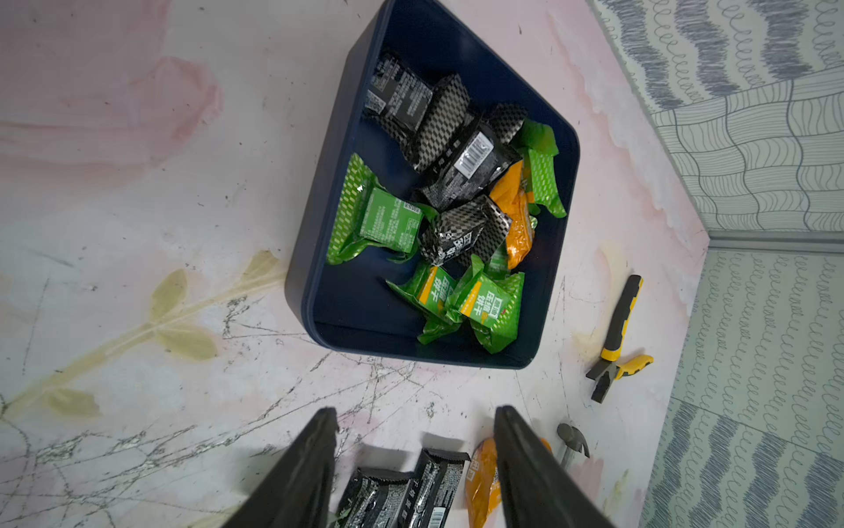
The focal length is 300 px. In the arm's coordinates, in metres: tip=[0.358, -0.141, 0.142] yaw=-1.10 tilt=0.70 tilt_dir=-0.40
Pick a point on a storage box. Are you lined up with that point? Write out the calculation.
Storage box: pixel (353, 316)
Going straight down, the gripper lands at: (315, 331)
Error right in the picture ≈ 0.025 m
Error up in the picture ≈ 0.007 m
Picture right, in the arm's axes = (cos(yaw), sin(yaw)) = (cos(-1.10), sin(-1.10)) = (0.454, -0.891)
Picture up, in the arm's axes = (-sin(yaw), cos(yaw)) = (0.891, 0.454)
Move = error right · picture right + error up · picture up = 0.025 · (0.454, -0.891) + 0.007 · (0.891, 0.454) = (0.018, -0.019) m
Target = tip + move = (0.358, -0.141) + (0.018, -0.019) = (0.376, -0.160) m
Length of the move = √(0.018² + (-0.019)²) = 0.026 m
Lined up (within 0.02 m)? 0.026 ≥ 0.02, so no
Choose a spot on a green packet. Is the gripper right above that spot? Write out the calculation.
Green packet: pixel (429, 287)
Going straight down, the gripper lands at: (315, 331)
Error right in the picture ≈ 0.074 m
Error up in the picture ≈ 0.026 m
Picture right, in the arm's axes = (cos(yaw), sin(yaw)) = (cos(-1.10), sin(-1.10)) = (0.454, -0.891)
Picture up, in the arm's axes = (-sin(yaw), cos(yaw)) = (0.891, 0.454)
Move = error right · picture right + error up · picture up = 0.074 · (0.454, -0.891) + 0.026 · (0.891, 0.454) = (0.057, -0.054) m
Target = tip + move = (0.358, -0.141) + (0.057, -0.054) = (0.415, -0.195) m
Length of the move = √(0.057² + (-0.054)²) = 0.079 m
Lined up (within 0.02 m)? 0.079 ≥ 0.02, so no
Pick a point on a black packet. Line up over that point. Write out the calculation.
Black packet: pixel (376, 490)
Going straight down, the gripper lands at: (315, 331)
Error right in the picture ≈ 0.038 m
Error up in the picture ≈ -0.111 m
Picture right, in the arm's axes = (cos(yaw), sin(yaw)) = (cos(-1.10), sin(-1.10)) = (0.454, -0.891)
Picture up, in the arm's axes = (-sin(yaw), cos(yaw)) = (0.891, 0.454)
Move = error right · picture right + error up · picture up = 0.038 · (0.454, -0.891) + (-0.111) · (0.891, 0.454) = (-0.082, -0.084) m
Target = tip + move = (0.358, -0.141) + (-0.082, -0.084) = (0.276, -0.225) m
Length of the move = √((-0.082)² + (-0.084)²) = 0.117 m
Lined up before moving (within 0.02 m)? 0.117 ≥ 0.02, so no
